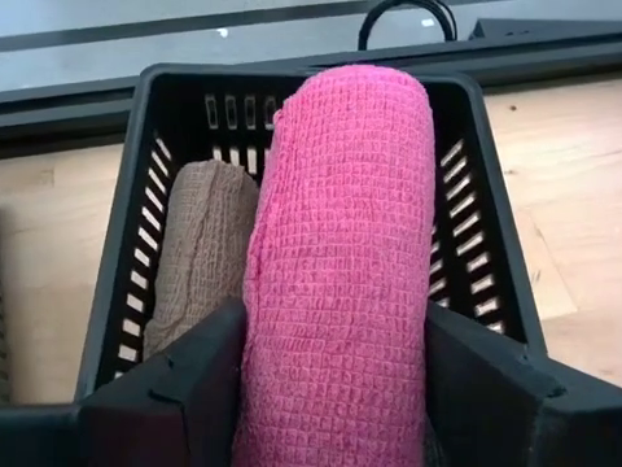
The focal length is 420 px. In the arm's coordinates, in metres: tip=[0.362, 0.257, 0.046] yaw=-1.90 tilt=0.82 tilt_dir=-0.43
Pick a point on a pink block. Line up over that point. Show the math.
Pink block: at (344, 222)
Going straight down, the gripper lands at: (327, 312)
Gap right in the picture ≈ -0.002 m
Gap up in the picture ≈ 0.011 m
Picture right, in the arm's axes = (cos(yaw), sin(yaw)) = (cos(-1.90), sin(-1.90)) = (-0.323, -0.946)
Picture up, in the arm's axes = (-sin(yaw), cos(yaw)) = (0.946, -0.323)
Move = gap right · picture right + gap up · picture up = -0.002 · (-0.323, -0.946) + 0.011 · (0.946, -0.323) = (0.011, -0.002) m
Goal = tip + move = (0.362, 0.257) + (0.011, -0.002) = (0.373, 0.255) m
Distance to move = √(0.011² + (-0.002)²) = 0.011 m
Already lined up (within 0.02 m)? 0.011 < 0.02, so yes
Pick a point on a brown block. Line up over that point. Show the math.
Brown block: at (200, 260)
Going straight down, the gripper lands at: (327, 312)
Gap right in the picture ≈ -0.034 m
Gap up in the picture ≈ 0.014 m
Picture right, in the arm's axes = (cos(yaw), sin(yaw)) = (cos(-1.90), sin(-1.90)) = (-0.323, -0.946)
Picture up, in the arm's axes = (-sin(yaw), cos(yaw)) = (0.946, -0.323)
Move = gap right · picture right + gap up · picture up = -0.034 · (-0.323, -0.946) + 0.014 · (0.946, -0.323) = (0.024, 0.028) m
Goal = tip + move = (0.362, 0.257) + (0.024, 0.028) = (0.386, 0.285) m
Distance to move = √(0.024² + 0.028²) = 0.037 m
Already lined up (within 0.02 m)? 0.037 ≥ 0.02, so no
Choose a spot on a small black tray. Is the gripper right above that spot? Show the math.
Small black tray: at (127, 247)
Going straight down, the gripper lands at: (327, 312)
Gap right in the picture ≈ -0.052 m
Gap up in the picture ≈ 0.014 m
Picture right, in the arm's axes = (cos(yaw), sin(yaw)) = (cos(-1.90), sin(-1.90)) = (-0.323, -0.946)
Picture up, in the arm's axes = (-sin(yaw), cos(yaw)) = (0.946, -0.323)
Move = gap right · picture right + gap up · picture up = -0.052 · (-0.323, -0.946) + 0.014 · (0.946, -0.323) = (0.030, 0.045) m
Goal = tip + move = (0.362, 0.257) + (0.030, 0.045) = (0.392, 0.302) m
Distance to move = √(0.030² + 0.045²) = 0.054 m
Lined up (within 0.02 m)? 0.054 ≥ 0.02, so no
